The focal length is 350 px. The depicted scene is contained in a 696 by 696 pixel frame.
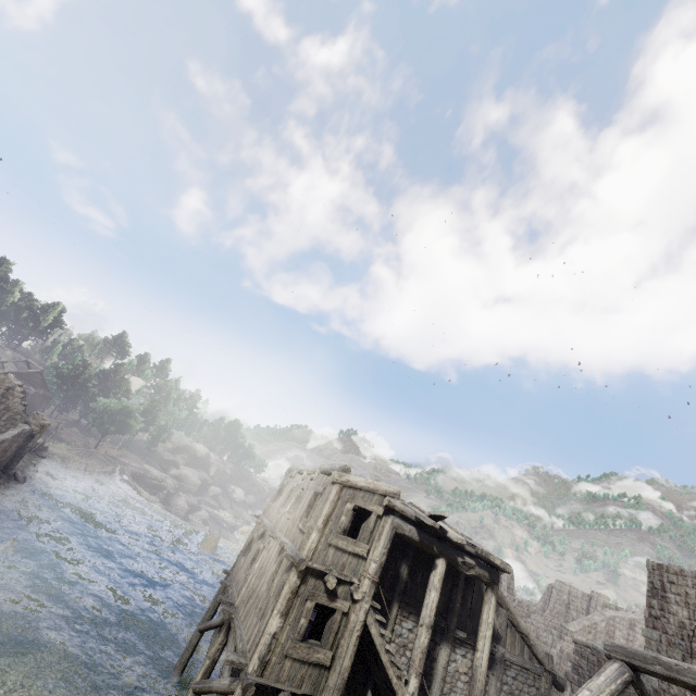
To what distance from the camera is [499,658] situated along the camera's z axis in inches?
523

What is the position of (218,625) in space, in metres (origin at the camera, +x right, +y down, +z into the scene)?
(-5.23, 11.18, 14.00)

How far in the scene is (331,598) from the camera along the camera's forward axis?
10227mm

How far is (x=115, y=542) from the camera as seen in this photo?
99.6ft

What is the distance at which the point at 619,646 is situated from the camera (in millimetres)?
8469

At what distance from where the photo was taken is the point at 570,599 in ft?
136

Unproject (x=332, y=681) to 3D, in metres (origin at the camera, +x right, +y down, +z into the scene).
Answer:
(-0.43, 9.06, 9.46)

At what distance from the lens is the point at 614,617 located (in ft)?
109

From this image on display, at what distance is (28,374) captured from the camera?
53.6 metres

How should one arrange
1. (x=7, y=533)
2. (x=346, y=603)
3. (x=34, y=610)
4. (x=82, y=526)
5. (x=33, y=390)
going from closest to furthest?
(x=346, y=603), (x=34, y=610), (x=7, y=533), (x=82, y=526), (x=33, y=390)

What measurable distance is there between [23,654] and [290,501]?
11.5 m

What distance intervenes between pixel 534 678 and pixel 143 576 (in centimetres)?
2614

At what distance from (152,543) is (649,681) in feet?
126

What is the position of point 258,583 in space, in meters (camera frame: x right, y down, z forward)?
(-3.19, 8.38, 12.39)

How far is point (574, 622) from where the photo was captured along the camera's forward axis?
32.5 m

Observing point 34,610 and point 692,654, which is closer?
point 692,654

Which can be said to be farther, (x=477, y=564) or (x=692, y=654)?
(x=692, y=654)

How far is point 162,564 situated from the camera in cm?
3041

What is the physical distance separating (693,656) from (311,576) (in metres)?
16.8

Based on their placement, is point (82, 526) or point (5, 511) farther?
point (82, 526)

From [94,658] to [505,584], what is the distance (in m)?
40.6

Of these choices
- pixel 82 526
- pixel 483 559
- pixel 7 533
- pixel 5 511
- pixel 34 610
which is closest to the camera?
pixel 483 559

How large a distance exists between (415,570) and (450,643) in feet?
8.91
